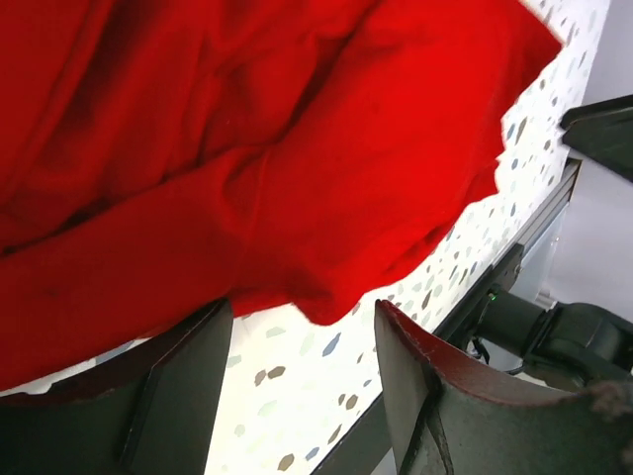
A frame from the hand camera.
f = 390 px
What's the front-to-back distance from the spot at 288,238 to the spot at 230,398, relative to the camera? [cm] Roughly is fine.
7
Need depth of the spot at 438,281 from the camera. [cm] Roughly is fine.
36
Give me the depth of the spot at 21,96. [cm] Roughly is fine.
7
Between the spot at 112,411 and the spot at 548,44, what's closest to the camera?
spot at 112,411
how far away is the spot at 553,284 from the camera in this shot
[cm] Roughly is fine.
72
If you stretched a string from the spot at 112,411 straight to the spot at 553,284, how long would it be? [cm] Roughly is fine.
81
